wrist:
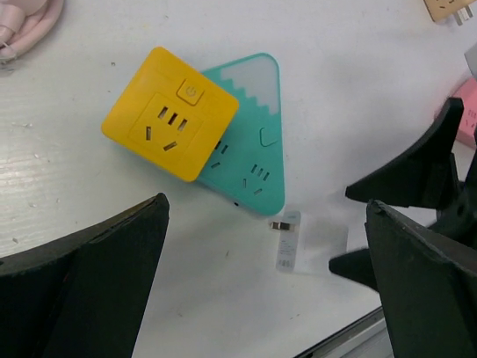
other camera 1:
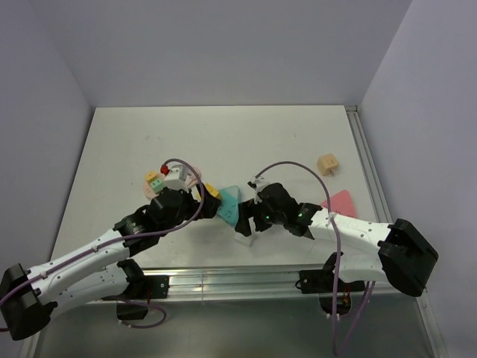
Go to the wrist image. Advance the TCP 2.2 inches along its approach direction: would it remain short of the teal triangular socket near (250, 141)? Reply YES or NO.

YES

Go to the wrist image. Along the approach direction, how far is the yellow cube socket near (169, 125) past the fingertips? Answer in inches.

The along-axis distance from the fingertips to the yellow cube socket near (169, 125) works out to 2 inches.

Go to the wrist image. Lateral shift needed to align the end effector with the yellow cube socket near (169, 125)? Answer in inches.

Centering the tool tip on the yellow cube socket near (169, 125) calls for a sideways translation of 2 inches to the left.

